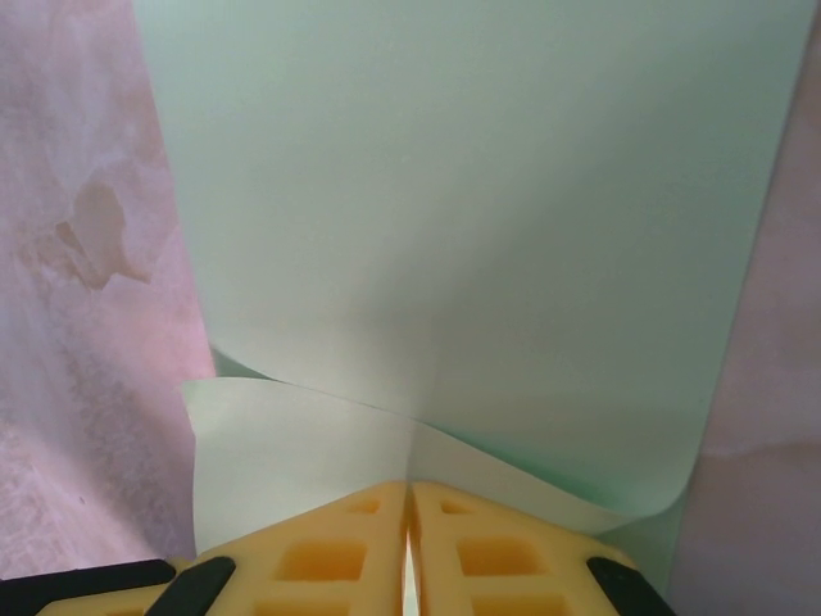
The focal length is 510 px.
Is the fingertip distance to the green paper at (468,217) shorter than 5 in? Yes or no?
yes
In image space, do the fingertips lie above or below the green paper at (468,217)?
below
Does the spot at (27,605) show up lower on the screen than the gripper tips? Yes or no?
yes
